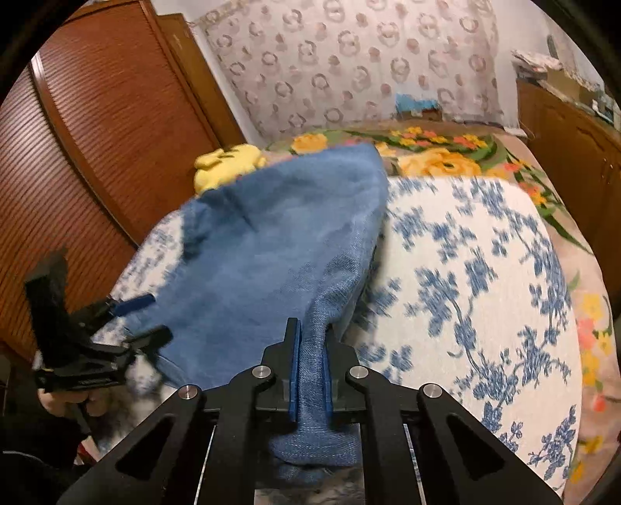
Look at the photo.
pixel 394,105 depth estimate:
54in
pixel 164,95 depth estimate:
30in
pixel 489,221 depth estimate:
8in
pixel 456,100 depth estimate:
45in
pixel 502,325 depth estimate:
5in
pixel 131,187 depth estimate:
29in
